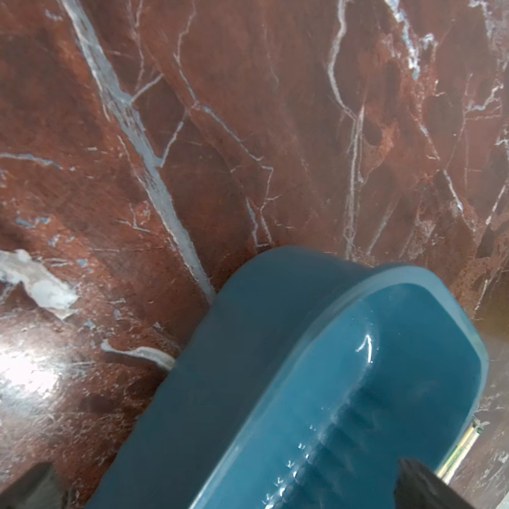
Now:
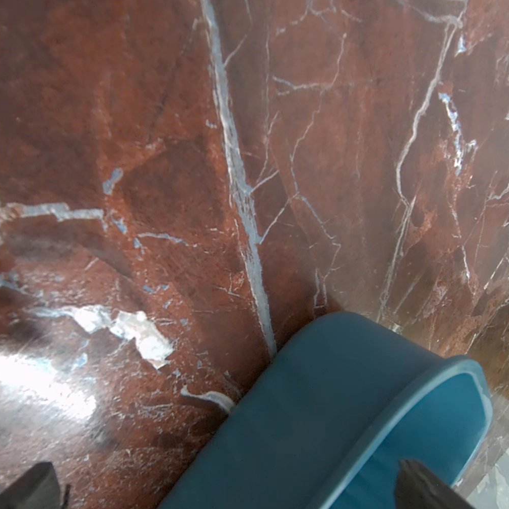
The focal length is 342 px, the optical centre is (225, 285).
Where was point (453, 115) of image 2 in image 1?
[393, 2]
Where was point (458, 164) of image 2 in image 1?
[414, 65]
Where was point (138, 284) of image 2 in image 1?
[8, 216]
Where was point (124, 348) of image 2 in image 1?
[12, 295]
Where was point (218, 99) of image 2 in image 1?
out of view
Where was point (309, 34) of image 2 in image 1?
out of view
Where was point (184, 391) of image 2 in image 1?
[106, 346]
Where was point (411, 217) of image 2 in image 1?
[363, 134]
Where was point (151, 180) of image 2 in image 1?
out of view
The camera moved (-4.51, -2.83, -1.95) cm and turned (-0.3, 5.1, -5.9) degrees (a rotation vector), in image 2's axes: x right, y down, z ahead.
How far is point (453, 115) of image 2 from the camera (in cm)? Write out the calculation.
Same point in image 1: (393, 2)
Lens distortion: small, but non-square pixels can throw off triangulation
Estimated depth ≈ 17.5 cm
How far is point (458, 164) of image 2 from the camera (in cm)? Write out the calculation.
Same point in image 1: (414, 65)
Lens distortion: small, but non-square pixels can throw off triangulation
Estimated depth ≈ 19.5 cm
